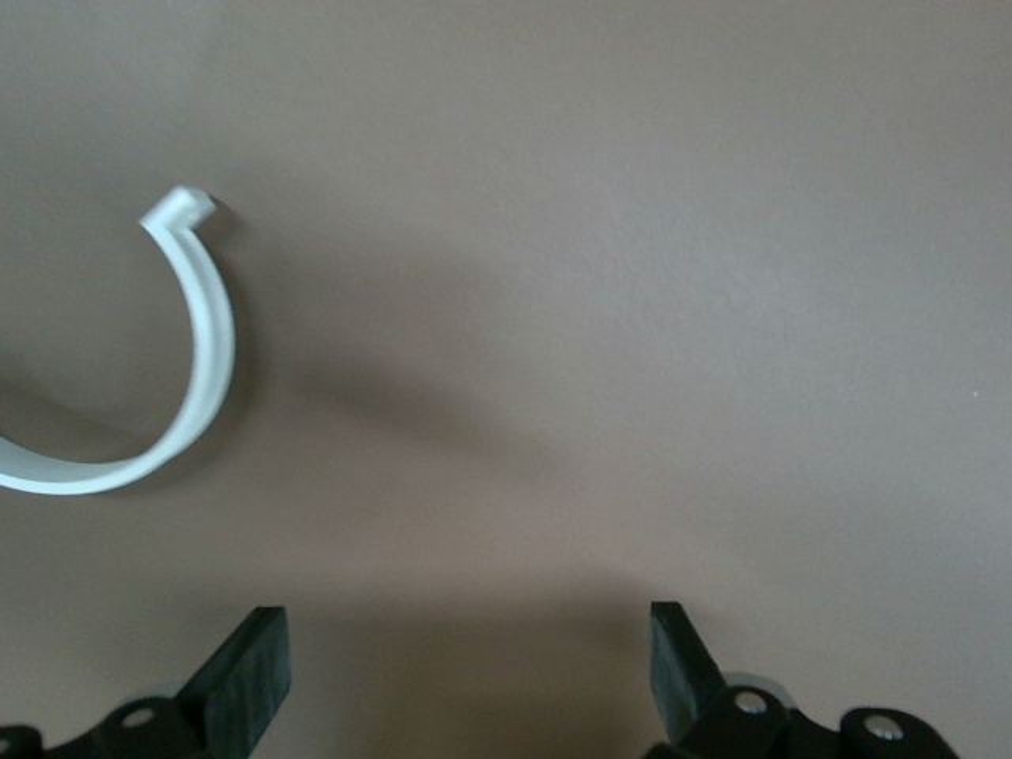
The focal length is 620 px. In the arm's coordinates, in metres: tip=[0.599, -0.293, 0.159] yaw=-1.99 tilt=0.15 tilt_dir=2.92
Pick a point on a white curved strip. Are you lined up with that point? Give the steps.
White curved strip: pixel (212, 362)
Spot straight below the gripper: (481, 431)
Error right in the picture ≈ -0.127 m
Error up in the picture ≈ 0.044 m
Picture right, in the arm's axes = (cos(yaw), sin(yaw)) = (cos(-1.99), sin(-1.99)) = (-0.407, -0.913)
Picture up, in the arm's axes = (-sin(yaw), cos(yaw)) = (0.913, -0.407)
Move = error right · picture right + error up · picture up = -0.127 · (-0.407, -0.913) + 0.044 · (0.913, -0.407) = (0.092, 0.098) m
New position = tip + move = (0.599, -0.293) + (0.092, 0.098) = (0.691, -0.195) m
Distance to move = √(0.092² + 0.098²) = 0.134 m
Lined up (within 0.02 m)? 0.134 ≥ 0.02, so no
